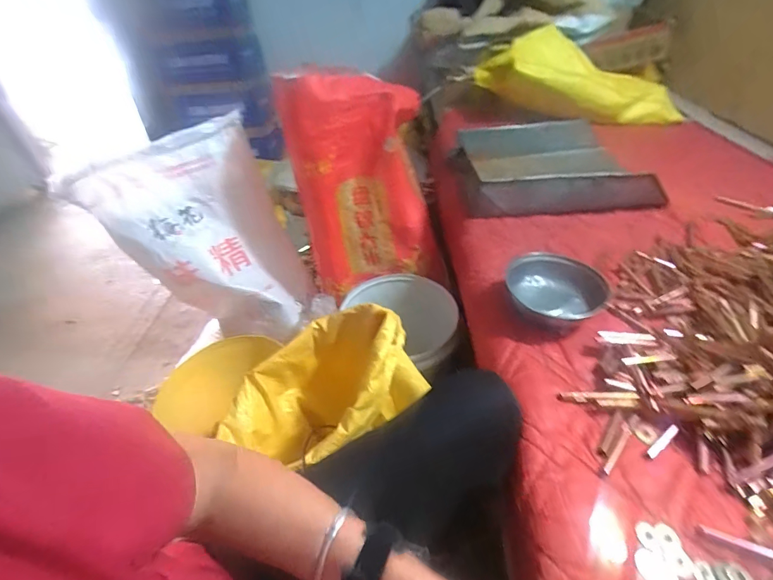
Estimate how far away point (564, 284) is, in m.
0.551
